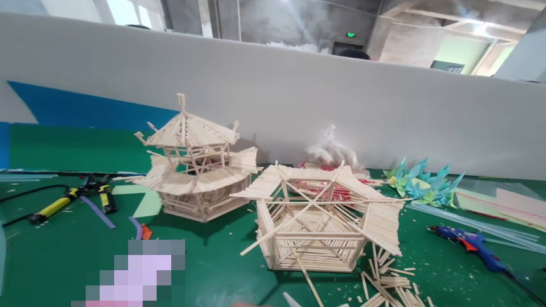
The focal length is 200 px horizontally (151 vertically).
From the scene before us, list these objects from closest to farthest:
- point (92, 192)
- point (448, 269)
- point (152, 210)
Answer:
point (448, 269) → point (152, 210) → point (92, 192)

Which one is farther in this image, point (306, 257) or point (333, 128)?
point (333, 128)

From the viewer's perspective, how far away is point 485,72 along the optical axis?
17.657 ft

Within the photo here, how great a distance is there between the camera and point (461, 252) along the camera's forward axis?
32.2cm

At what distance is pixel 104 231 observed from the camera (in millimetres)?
410

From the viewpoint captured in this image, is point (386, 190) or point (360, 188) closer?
point (360, 188)

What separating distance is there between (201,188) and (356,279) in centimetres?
33.3

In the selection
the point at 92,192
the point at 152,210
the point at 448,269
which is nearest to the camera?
the point at 448,269

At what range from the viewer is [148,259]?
1.021 ft

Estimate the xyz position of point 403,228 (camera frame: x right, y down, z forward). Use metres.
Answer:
(0.297, 0.228, 0.392)

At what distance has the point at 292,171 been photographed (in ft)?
1.412

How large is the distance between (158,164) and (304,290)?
43.6 cm

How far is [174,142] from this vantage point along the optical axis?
1.186ft

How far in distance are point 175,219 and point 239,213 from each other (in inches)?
4.84

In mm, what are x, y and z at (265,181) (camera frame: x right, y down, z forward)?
(-14, 75, 396)

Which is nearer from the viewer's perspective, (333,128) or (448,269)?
(448,269)

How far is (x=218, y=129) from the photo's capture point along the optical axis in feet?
1.343

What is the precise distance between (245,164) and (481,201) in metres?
0.722

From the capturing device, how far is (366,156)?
0.643 m

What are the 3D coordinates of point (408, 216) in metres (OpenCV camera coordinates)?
(0.340, 0.208, 0.432)

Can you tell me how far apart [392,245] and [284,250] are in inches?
7.42

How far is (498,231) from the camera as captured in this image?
0.375 metres

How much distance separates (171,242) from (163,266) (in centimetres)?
4.7
